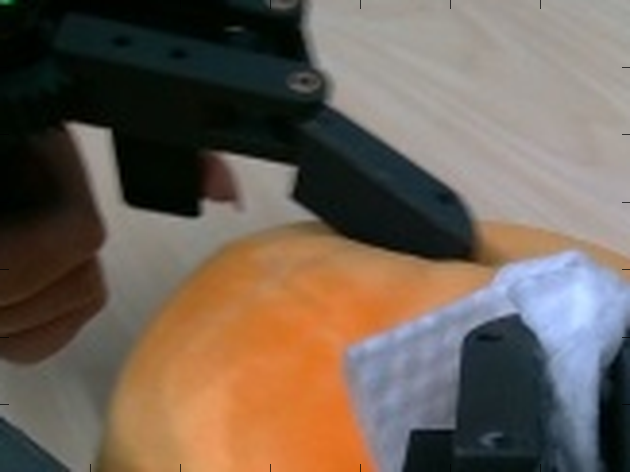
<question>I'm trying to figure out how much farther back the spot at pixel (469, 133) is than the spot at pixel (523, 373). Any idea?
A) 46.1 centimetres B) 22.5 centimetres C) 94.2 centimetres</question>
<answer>B</answer>
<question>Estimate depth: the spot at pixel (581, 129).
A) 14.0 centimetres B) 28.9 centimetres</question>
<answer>B</answer>
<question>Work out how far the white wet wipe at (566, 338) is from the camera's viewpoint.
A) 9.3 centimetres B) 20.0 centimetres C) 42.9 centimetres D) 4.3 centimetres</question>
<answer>A</answer>
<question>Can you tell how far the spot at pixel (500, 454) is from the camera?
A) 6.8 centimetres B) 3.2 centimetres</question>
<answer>A</answer>
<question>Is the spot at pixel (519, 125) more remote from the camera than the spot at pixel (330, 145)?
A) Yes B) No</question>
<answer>A</answer>
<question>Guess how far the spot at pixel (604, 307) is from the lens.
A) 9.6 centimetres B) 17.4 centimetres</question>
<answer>A</answer>
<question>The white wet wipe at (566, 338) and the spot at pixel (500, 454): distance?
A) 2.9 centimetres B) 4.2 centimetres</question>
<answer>A</answer>
